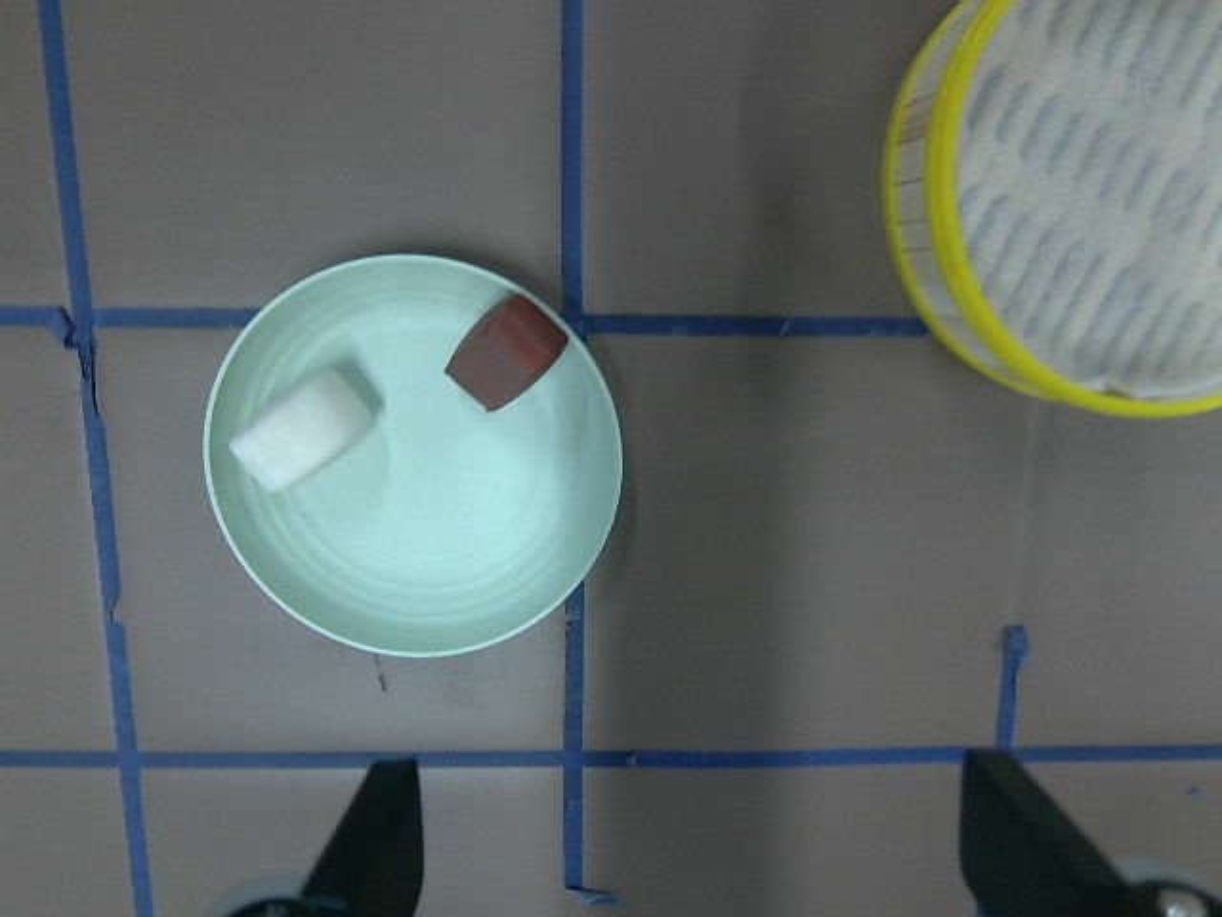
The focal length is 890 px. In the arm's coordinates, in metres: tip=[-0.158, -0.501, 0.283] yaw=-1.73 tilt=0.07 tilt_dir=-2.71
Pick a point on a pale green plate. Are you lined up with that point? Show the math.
Pale green plate: pixel (464, 516)
Where the gripper would land: (622, 484)
Offset right in the picture ≈ -0.081 m
Offset up in the picture ≈ -0.019 m
Picture right, in the arm's axes = (cos(yaw), sin(yaw)) = (cos(-1.73), sin(-1.73)) = (-0.159, -0.987)
Picture up, in the arm's axes = (-sin(yaw), cos(yaw)) = (0.987, -0.159)
Move = offset right × picture right + offset up × picture up = -0.081 × (-0.159, -0.987) + (-0.019) × (0.987, -0.159) = (-0.006, 0.083) m
Target = tip + move = (-0.158, -0.501) + (-0.006, 0.083) = (-0.164, -0.418) m
Length of the move = √((-0.006)² + 0.083²) = 0.083 m
Lined up (within 0.02 m)? 0.083 ≥ 0.02, so no
